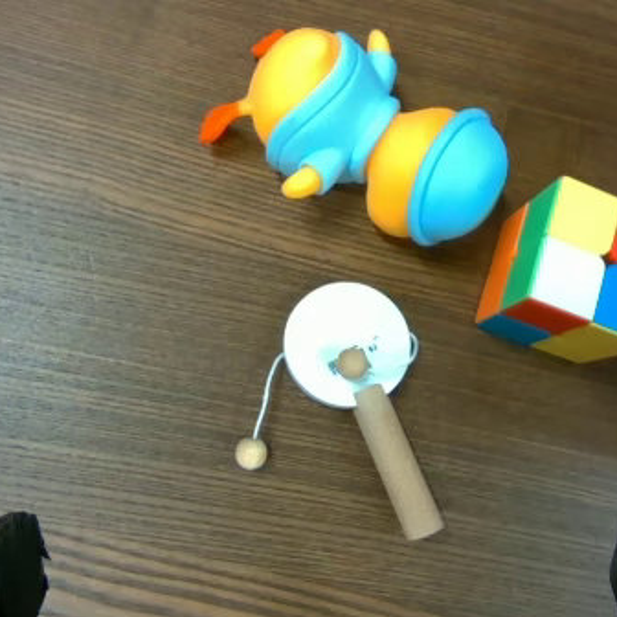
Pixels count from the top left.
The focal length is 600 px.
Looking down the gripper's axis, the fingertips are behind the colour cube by 12 cm.
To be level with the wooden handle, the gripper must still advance 10 cm.
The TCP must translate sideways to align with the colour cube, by 8 cm to the right.
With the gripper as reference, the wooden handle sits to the right.
